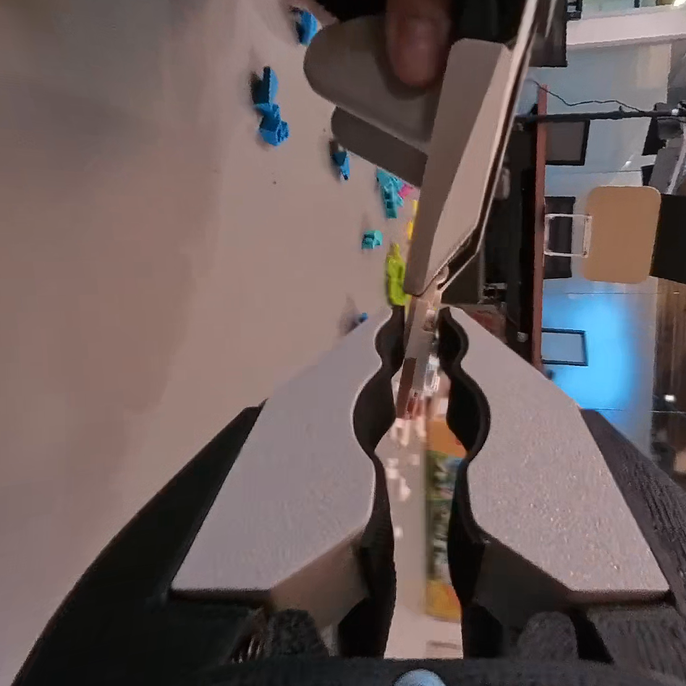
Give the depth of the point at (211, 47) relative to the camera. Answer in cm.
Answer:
18.7 cm
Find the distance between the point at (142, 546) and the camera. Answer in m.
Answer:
0.075 m
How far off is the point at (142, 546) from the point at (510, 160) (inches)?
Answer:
76.9 in
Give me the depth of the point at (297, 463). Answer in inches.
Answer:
3.4 in
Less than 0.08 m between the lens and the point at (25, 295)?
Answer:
No
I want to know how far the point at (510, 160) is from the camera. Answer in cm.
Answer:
177.5 cm
